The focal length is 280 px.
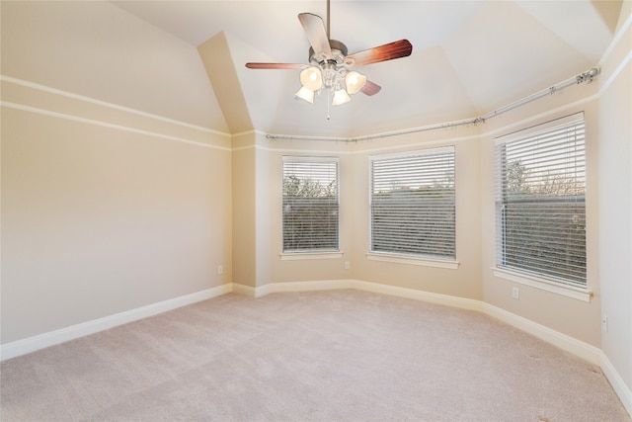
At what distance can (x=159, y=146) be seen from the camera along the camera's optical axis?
361 cm

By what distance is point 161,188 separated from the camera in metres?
3.63

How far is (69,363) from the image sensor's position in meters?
2.46

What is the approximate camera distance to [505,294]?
10.7 feet

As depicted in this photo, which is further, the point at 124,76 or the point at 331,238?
the point at 331,238

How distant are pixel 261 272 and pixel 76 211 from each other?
2314 millimetres

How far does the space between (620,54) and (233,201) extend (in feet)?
14.2

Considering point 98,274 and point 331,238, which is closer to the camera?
point 98,274

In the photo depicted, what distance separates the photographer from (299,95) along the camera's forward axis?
7.97ft

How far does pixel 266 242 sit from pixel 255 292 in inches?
29.1

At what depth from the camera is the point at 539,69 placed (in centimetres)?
265

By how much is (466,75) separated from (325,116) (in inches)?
73.9

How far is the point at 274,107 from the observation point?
13.2 feet

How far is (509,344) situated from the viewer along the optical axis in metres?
2.73

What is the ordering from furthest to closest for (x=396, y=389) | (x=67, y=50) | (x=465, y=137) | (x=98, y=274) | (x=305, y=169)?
(x=305, y=169) → (x=465, y=137) → (x=98, y=274) → (x=67, y=50) → (x=396, y=389)

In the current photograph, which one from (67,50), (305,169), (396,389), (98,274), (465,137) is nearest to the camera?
(396,389)

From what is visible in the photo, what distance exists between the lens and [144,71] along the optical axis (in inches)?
122

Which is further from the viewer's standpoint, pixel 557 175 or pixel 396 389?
pixel 557 175

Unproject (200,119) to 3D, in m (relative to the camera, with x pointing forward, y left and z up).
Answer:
(3.96, 1.60, 1.28)

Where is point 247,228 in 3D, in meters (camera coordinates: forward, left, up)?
(4.28, 1.03, -0.27)

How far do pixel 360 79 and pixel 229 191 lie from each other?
291cm

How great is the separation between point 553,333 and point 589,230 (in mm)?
1049

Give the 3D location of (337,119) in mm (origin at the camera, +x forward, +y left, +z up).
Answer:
(4270, -318, 1377)
